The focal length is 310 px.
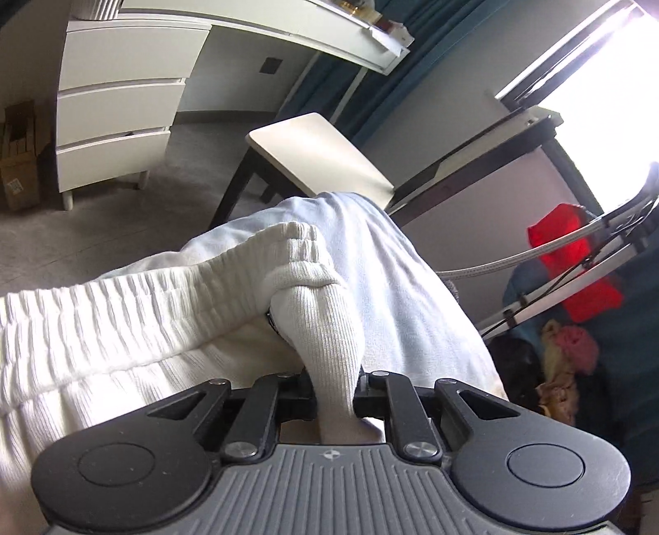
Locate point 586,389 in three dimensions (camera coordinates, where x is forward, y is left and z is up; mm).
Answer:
(817, -967, -386)

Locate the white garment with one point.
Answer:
[164, 321]

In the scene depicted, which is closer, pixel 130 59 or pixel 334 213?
pixel 334 213

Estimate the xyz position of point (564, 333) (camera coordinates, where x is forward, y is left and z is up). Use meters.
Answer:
(0.921, -0.893, -0.176)

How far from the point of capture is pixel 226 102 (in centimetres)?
122.1

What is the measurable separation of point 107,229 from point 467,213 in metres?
1.466

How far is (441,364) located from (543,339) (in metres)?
0.969

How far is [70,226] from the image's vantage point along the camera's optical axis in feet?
2.295

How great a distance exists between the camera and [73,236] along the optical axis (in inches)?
27.53

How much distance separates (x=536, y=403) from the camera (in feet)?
2.608

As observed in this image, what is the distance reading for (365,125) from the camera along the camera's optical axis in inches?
52.25

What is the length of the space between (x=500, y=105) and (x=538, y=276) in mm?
851

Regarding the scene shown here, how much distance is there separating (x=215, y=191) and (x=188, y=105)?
19.11 inches

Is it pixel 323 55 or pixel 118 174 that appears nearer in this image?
pixel 118 174

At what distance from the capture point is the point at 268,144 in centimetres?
71.1

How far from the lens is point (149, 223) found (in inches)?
34.76

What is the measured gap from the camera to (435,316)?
0.307 m
